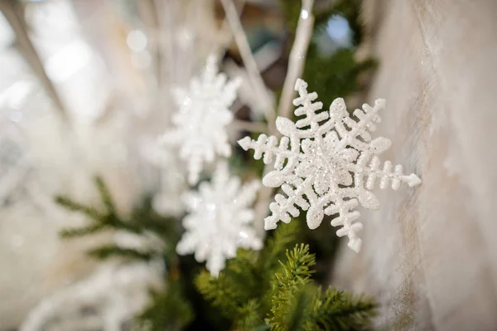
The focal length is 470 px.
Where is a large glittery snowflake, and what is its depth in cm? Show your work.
Pixel: (326, 163)
Opposite edges: (245, 137), (378, 202)
Size in pixels = √((378 − 245)² + (202 − 137)²) = 148 px
Real size ≈ 8.8 cm
Distance = focal length × real size ÷ size in pixels = 470 × 8.8 ÷ 148 = 27.9 cm
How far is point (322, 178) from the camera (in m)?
0.280
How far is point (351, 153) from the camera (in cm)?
27.9
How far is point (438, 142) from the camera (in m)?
0.272
